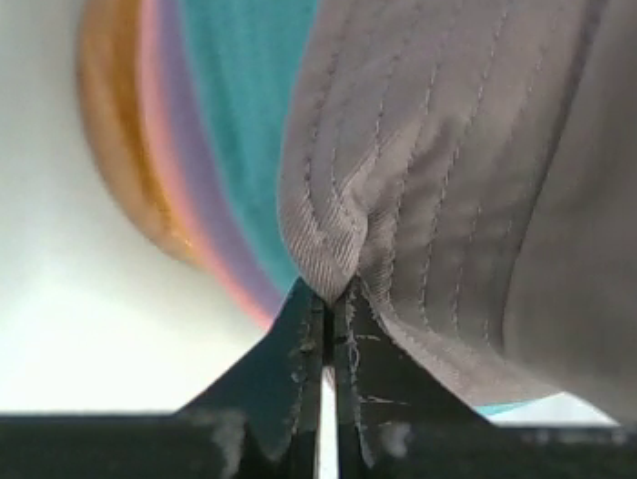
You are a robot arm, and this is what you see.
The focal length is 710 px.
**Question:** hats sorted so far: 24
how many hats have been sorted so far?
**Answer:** 24 hats

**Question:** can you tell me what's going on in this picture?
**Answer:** a dark gripper is pinching the edge of a grey-brown stitched fabric item, with teal, purple, pink and orange-brown layers behind it on a white surface.

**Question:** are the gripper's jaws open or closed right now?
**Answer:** closed on the fabric

**Question:** What depth would a depth sensor at the camera report for the point at (108, 299), in cm?
**Answer:** Estimated at 24.9cm.

**Question:** what depth is the point at (315, 439) at
(Unit: cm)
**Answer:** Around 7.0cm.

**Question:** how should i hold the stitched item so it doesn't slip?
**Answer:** grip the stitched edge firmly

